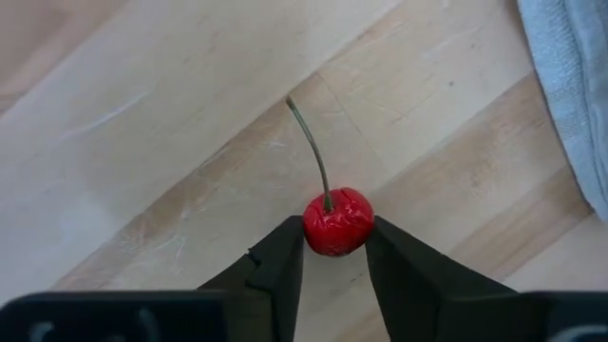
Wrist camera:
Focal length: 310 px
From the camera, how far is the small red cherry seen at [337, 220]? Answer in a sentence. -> Relative to the camera, the small red cherry seen at [337, 220] sits at a depth of 3.7 in.
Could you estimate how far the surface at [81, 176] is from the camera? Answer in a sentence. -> The depth of the surface at [81, 176] is 3.7 in.
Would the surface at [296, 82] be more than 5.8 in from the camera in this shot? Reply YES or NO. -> NO
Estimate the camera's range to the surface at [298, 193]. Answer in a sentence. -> Along the camera's viewing axis, the surface at [298, 193] is 4.2 in out.
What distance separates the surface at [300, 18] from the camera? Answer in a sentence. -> The distance from the camera to the surface at [300, 18] comes out to 3.5 in.
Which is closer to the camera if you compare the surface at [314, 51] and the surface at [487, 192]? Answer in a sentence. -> Comparing how far the surface at [314, 51] and the surface at [487, 192] are from the camera, the nearer is the surface at [314, 51].
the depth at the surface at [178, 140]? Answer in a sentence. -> The surface at [178, 140] is at a depth of 3.7 in.
